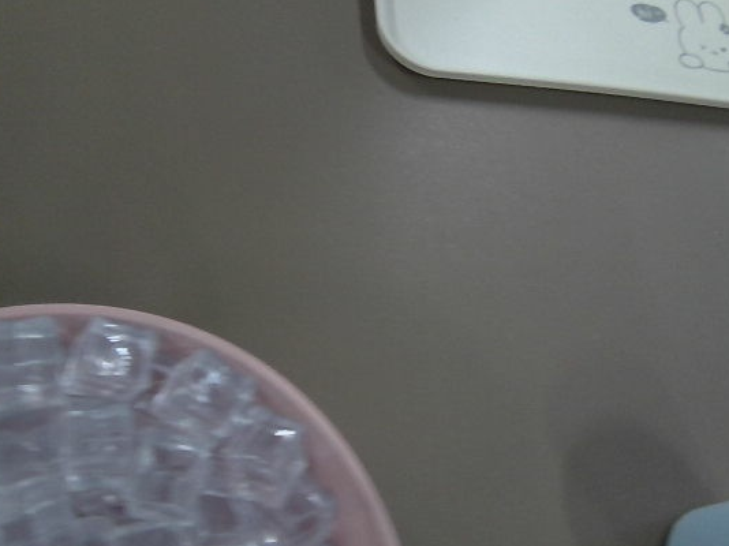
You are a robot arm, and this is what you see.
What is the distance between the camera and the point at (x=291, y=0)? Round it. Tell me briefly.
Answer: 0.34 m.
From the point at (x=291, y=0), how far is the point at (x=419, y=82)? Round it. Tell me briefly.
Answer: About 0.08 m.
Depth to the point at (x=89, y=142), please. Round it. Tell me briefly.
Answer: 0.31 m.
